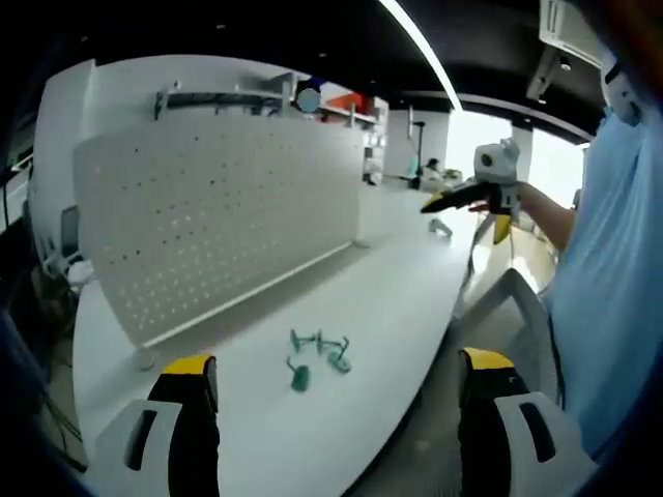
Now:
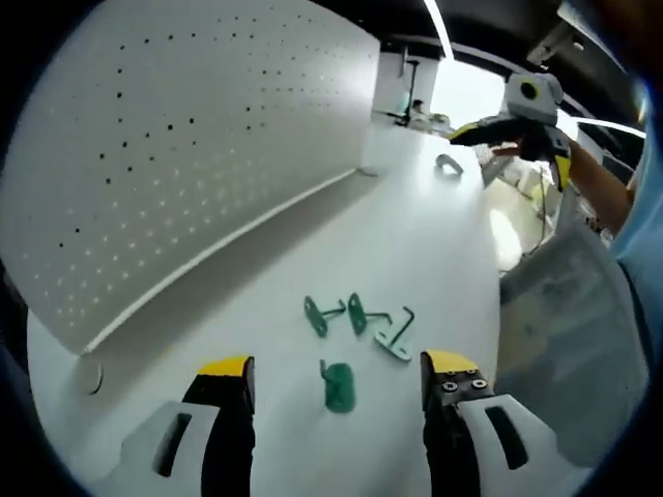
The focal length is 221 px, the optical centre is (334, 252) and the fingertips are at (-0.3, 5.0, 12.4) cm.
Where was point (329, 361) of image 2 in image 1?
[297, 363]
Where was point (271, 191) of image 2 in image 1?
[280, 262]
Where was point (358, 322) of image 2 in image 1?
[320, 346]
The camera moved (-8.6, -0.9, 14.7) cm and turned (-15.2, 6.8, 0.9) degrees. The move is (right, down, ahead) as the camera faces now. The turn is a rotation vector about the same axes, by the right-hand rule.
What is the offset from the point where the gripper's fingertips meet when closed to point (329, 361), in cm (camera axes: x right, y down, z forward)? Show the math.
Same point in image 1: (297, 363)
Lens distortion: too large to triangulate
Depth ≈ 18.1 cm
Right of the camera ≈ -0.5 cm
Down from the camera ≈ 9.8 cm
Offset = (right, down, depth) - fingertips = (-0.5, 9.8, 18.1) - (-0.3, 5.0, 12.4) = (-0.2, 4.8, 5.7) cm
If I closed now, would that point be between the fingertips? no
